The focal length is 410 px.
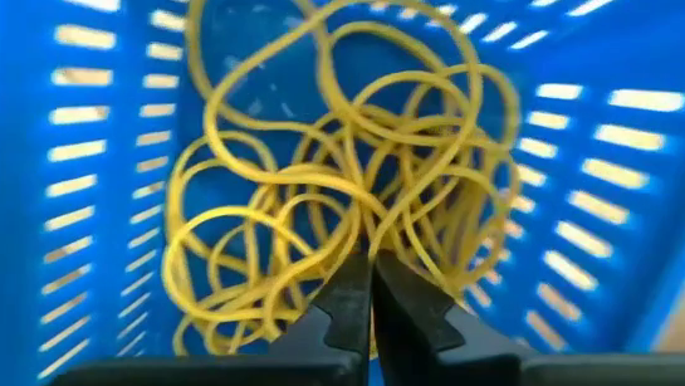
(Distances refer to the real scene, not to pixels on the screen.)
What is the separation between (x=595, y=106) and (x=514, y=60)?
0.98 inches

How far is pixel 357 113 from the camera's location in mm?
103

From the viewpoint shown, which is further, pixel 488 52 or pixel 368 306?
pixel 488 52

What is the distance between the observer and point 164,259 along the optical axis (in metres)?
0.117

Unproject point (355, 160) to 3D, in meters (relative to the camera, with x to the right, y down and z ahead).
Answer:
(0.003, -0.008, 0.106)

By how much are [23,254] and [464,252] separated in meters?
0.099

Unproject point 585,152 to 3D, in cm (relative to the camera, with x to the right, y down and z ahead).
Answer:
(5.1, -0.8, 8.5)

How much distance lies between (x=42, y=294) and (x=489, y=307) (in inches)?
4.00

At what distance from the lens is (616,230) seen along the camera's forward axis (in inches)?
2.95

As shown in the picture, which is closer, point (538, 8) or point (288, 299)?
point (538, 8)

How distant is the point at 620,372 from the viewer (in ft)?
0.113

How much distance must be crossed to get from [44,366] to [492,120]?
0.119m

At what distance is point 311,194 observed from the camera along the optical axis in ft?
0.361

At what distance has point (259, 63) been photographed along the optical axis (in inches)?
4.12

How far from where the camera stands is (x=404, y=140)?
10.3 cm

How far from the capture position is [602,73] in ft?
0.272

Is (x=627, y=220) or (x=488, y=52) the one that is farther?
(x=488, y=52)

